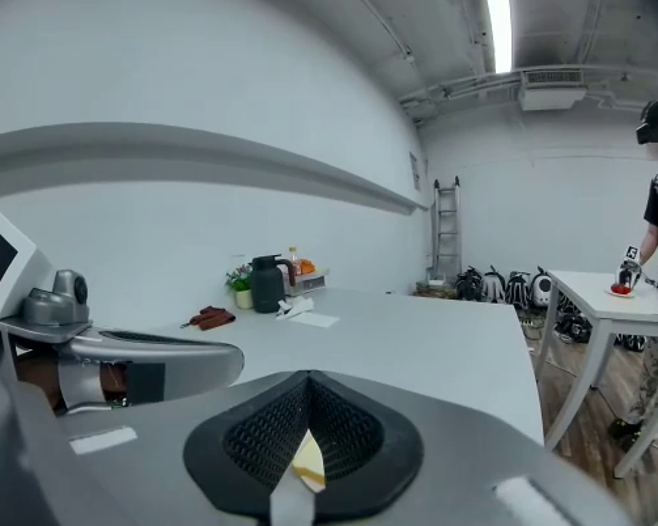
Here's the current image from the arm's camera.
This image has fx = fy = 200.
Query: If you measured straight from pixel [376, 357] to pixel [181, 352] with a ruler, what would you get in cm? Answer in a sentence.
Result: Between pixel [376, 357] and pixel [181, 352], the distance is 38.7 cm.
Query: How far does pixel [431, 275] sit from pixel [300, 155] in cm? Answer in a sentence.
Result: The actual distance between pixel [300, 155] and pixel [431, 275] is close to 306.3 cm.
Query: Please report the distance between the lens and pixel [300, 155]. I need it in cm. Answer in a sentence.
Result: The camera sees pixel [300, 155] at a depth of 95.2 cm.
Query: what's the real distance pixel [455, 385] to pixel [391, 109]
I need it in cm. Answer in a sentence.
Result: Measured point to point, pixel [455, 385] and pixel [391, 109] are 292.0 cm apart.
